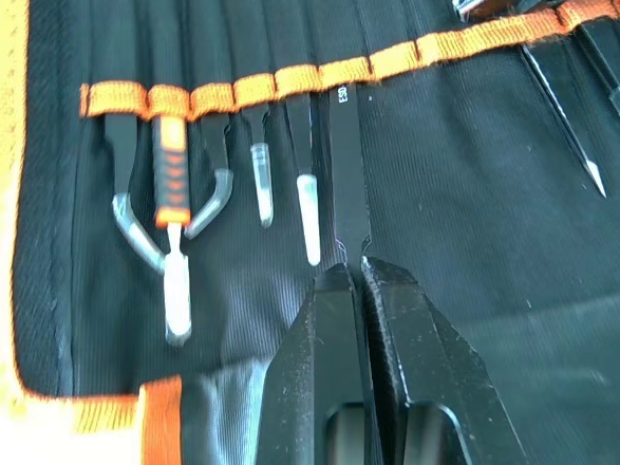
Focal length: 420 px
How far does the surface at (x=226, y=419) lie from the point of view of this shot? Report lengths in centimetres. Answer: 10.3 centimetres
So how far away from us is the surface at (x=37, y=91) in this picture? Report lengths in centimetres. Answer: 12.4 centimetres
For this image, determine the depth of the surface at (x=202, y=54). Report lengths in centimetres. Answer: 13.8 centimetres
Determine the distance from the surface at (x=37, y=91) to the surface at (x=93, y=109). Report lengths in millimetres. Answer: 17 millimetres
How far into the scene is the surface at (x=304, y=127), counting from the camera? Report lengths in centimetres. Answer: 13.2 centimetres
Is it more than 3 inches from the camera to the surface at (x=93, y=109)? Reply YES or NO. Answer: YES
